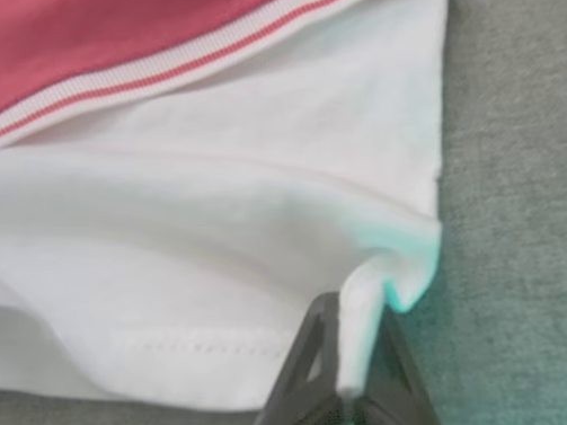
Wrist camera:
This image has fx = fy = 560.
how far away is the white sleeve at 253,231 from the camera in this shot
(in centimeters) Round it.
10 centimeters
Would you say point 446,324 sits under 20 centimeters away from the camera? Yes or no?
yes
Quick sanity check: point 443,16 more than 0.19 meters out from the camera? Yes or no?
no
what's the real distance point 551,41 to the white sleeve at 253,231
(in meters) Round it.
0.08 meters
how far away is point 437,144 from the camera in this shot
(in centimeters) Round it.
11 centimeters
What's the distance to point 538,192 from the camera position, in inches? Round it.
4 inches
